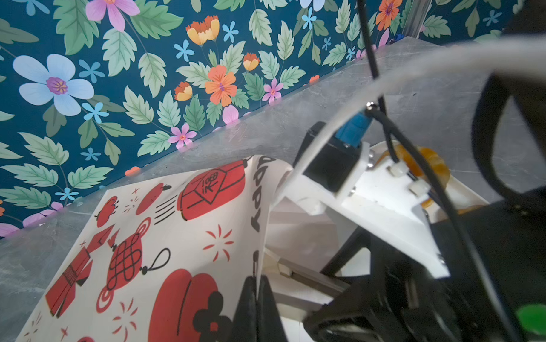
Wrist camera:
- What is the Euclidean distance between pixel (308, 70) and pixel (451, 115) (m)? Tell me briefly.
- The direct distance between pixel (308, 70) and pixel (451, 115) works out to 0.31 m.
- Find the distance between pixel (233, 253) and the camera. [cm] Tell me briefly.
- Seen from the camera, pixel (233, 253) lies at a depth of 12 cm.
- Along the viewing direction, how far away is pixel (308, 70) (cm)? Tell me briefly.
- The distance from the camera to pixel (308, 70) is 53 cm.
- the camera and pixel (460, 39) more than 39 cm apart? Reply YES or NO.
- YES
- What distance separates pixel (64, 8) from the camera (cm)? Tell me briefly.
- Pixel (64, 8) has a depth from the camera of 25 cm.
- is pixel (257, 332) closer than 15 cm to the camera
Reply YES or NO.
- YES
